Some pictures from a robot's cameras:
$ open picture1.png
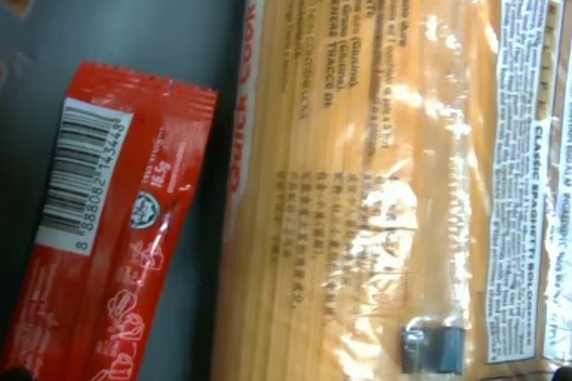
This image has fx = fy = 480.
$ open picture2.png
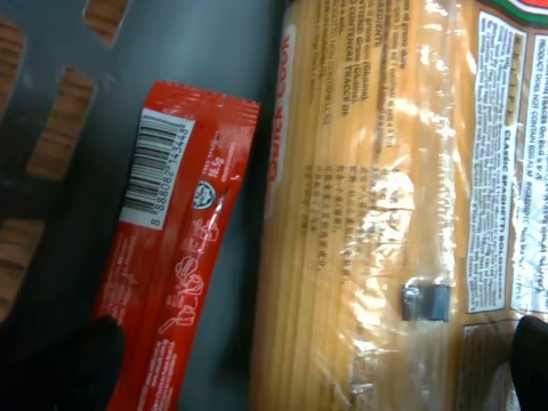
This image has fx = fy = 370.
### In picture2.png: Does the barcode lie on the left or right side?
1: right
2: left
2

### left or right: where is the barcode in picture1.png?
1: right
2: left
2

